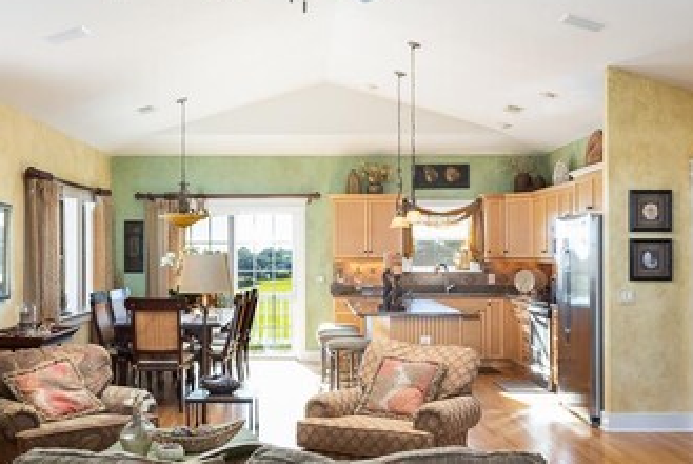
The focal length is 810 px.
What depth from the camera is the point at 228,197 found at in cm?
1081

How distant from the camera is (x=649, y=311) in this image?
6860 mm

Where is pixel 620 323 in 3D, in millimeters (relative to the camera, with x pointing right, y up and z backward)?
(2253, -761, -6836)

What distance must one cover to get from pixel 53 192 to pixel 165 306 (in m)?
1.85

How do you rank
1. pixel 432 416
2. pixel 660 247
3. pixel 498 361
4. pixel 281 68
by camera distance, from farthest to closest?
1. pixel 498 361
2. pixel 281 68
3. pixel 660 247
4. pixel 432 416

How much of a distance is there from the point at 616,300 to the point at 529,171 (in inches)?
165

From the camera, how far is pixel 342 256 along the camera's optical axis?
10681 mm

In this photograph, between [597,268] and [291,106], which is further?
[291,106]

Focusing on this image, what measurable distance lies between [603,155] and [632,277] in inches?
46.3

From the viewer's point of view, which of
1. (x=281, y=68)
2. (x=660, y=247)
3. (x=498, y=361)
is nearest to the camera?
(x=660, y=247)

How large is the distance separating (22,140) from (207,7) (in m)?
2.61

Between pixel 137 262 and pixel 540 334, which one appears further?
pixel 137 262

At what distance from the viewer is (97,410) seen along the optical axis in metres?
4.92

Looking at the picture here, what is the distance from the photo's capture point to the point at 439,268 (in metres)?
10.8

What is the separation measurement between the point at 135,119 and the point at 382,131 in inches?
118

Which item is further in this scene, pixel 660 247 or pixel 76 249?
pixel 76 249

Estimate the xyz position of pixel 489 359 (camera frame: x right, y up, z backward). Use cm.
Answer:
(179, -161, -1030)

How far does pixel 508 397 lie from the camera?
326 inches

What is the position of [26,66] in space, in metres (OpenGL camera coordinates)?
(-2.48, 1.28, -6.20)

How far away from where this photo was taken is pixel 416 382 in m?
4.90

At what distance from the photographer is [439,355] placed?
5050 millimetres

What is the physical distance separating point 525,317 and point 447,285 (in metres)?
1.24

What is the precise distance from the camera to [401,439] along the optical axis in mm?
4454
